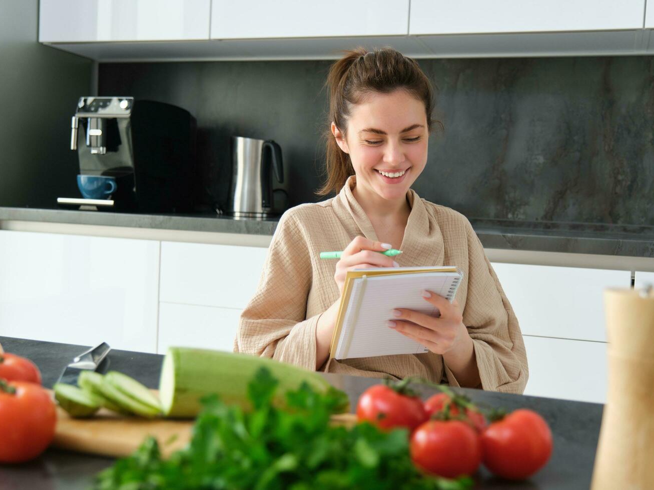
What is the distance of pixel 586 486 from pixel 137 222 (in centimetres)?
203

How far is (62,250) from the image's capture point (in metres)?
2.56

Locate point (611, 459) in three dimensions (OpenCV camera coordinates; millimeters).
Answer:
(221, 167, 541)

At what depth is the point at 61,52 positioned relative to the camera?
9.92 ft

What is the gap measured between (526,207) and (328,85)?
3.05ft

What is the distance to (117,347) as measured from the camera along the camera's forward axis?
2.59m

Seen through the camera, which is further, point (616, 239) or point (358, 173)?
point (616, 239)

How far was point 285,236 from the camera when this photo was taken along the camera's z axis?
1440mm

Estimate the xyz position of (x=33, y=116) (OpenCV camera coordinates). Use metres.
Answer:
(-1.22, -0.53, 2.91)

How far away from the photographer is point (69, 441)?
2.25 feet

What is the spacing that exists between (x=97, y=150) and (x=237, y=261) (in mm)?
787

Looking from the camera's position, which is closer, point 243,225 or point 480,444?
point 480,444

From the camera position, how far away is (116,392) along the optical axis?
73cm

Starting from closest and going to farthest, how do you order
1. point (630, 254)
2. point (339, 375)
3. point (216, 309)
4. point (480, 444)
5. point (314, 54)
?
1. point (480, 444)
2. point (339, 375)
3. point (630, 254)
4. point (216, 309)
5. point (314, 54)

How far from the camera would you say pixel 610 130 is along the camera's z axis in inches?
102

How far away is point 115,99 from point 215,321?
95cm

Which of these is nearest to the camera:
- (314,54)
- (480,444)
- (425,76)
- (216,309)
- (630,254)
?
(480,444)

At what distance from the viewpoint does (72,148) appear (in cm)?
263

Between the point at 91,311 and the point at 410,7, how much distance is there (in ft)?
5.16

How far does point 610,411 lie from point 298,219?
967mm

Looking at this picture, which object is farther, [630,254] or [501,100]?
[501,100]

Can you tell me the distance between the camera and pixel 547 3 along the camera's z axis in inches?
88.5

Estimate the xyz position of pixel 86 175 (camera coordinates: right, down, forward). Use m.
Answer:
(-0.94, -0.27, 2.73)
